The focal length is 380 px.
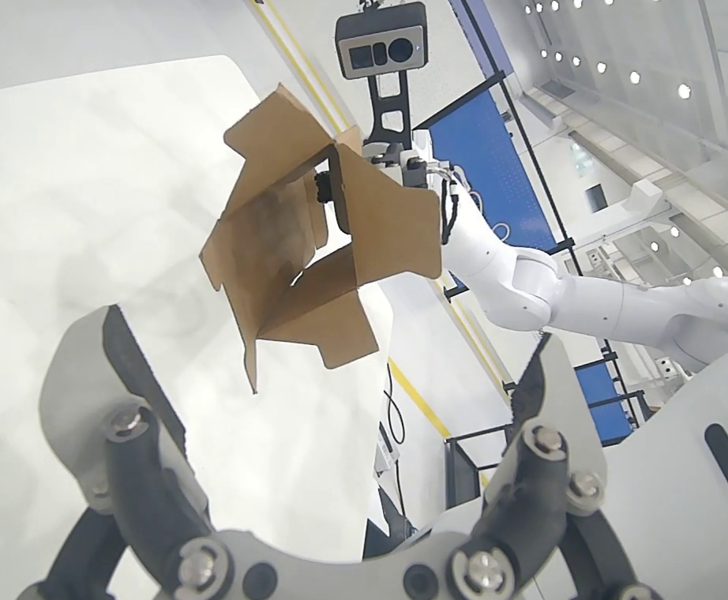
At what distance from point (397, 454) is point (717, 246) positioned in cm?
510.3

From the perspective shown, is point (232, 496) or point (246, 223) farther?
point (232, 496)

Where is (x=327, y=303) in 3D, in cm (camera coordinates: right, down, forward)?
(-2.1, 0.2, 21.6)

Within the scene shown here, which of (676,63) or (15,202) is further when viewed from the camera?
(676,63)

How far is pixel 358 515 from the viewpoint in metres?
0.478

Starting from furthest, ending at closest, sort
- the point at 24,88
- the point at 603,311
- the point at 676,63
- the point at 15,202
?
the point at 676,63 → the point at 603,311 → the point at 24,88 → the point at 15,202

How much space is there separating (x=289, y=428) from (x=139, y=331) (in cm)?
20.1

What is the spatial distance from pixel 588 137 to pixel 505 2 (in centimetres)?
237.7

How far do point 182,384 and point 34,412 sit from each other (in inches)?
4.60

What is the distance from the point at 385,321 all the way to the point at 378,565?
0.757 meters

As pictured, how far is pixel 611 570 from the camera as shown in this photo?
67mm

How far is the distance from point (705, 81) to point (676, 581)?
5.761m

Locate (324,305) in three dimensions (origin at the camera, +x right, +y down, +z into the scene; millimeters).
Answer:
(-22, 3, 216)

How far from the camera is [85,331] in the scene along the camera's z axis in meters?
0.082

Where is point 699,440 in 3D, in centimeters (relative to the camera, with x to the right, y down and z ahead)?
(34.9, 14.4, 38.2)

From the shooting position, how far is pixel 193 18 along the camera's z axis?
1791 mm

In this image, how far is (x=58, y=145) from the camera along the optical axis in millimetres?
308

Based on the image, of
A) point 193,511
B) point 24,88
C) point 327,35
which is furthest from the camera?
point 327,35

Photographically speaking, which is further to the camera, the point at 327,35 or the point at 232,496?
the point at 327,35

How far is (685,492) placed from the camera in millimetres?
370

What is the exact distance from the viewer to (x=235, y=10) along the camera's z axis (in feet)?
7.350

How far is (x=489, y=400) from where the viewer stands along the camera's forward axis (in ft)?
10.990

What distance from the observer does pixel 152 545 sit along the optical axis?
57mm
